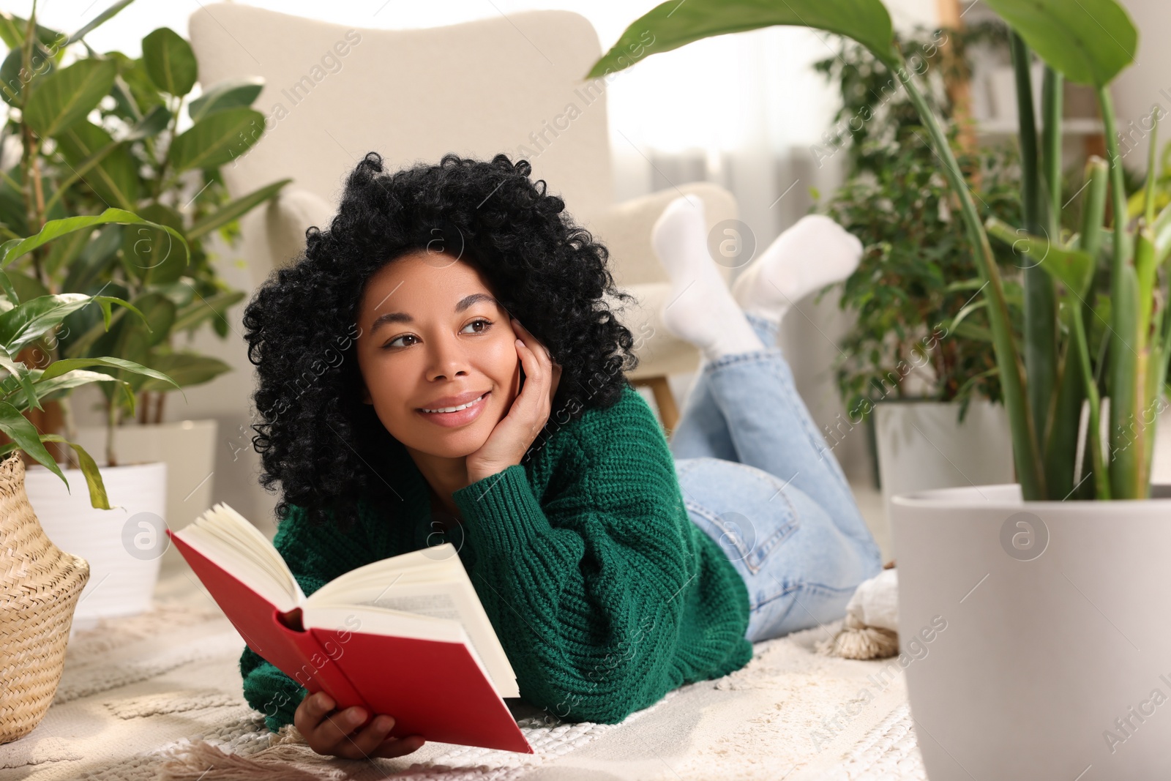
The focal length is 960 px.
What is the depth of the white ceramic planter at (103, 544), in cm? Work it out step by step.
Opposite edges: (100, 468), (100, 618)
Physical size ~ 20.9 cm
Size in the image = 618 - 468 = 150 px
Depth = focal length * physical size / size in the image = 960 * 20.9 / 150 = 133.8 cm
